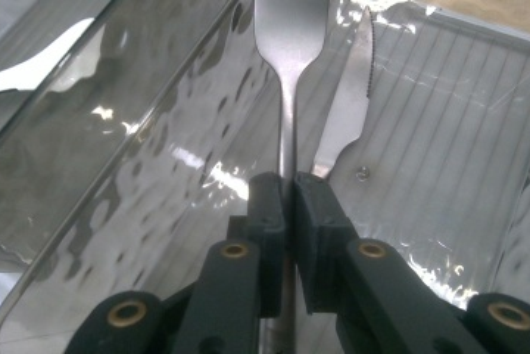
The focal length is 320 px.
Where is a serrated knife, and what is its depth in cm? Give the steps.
Pixel: (351, 89)
Edge pixels: (337, 91), (368, 101)
Size in pixels = √((368 - 337)² + (101 - 91)²) = 33 px
Actual size ≈ 1.9 cm
Depth = focal length × actual size / size in pixels = 320 × 1.9 / 33 = 18.4 cm
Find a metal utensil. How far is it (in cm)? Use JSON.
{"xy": [289, 44], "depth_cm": 9.2}
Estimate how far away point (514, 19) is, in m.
0.191
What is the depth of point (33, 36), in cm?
22.9
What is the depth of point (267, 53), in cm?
9.2
